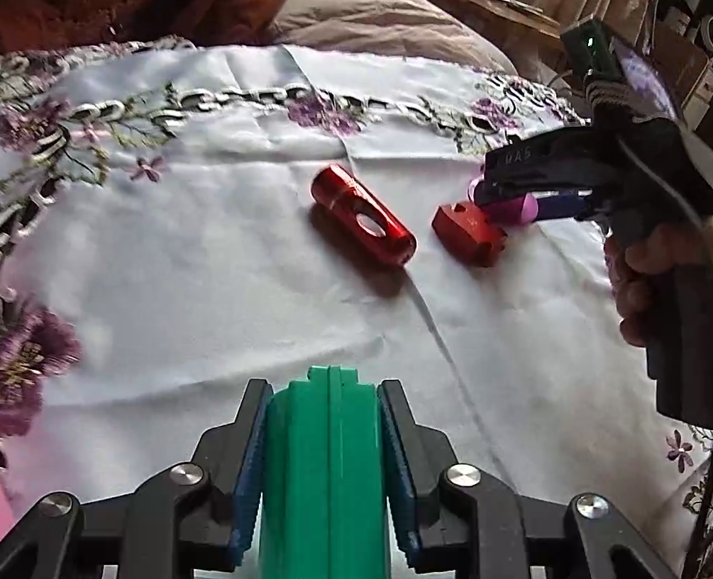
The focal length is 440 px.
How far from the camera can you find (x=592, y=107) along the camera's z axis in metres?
0.177

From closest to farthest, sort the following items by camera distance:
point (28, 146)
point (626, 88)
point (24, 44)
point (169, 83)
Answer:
point (626, 88) → point (28, 146) → point (169, 83) → point (24, 44)

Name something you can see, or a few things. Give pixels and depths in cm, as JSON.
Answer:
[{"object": "white embroidered cloth", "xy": [206, 278], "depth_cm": 19.9}, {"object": "pillow", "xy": [369, 8], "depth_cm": 55.3}, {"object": "flat base flange", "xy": [326, 483], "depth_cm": 9.3}, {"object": "red block", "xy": [468, 232], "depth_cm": 25.8}]

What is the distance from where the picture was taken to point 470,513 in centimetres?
7.3

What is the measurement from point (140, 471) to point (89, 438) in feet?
0.079

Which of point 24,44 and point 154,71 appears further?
point 24,44

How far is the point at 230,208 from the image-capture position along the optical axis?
0.234m

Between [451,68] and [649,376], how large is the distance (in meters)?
0.442

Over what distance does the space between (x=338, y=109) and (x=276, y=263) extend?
18.5cm

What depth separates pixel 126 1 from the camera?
17.94 inches

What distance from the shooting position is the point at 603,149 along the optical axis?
0.172 meters

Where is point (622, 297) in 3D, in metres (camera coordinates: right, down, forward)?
(0.133, 0.005, 0.188)

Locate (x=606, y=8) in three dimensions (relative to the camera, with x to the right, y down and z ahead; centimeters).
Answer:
(97.2, -103.9, 119.4)

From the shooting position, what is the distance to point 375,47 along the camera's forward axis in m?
0.531

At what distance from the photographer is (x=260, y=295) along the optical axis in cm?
20.2

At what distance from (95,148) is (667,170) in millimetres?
313

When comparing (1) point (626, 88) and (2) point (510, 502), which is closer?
(2) point (510, 502)

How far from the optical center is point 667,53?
132.0cm
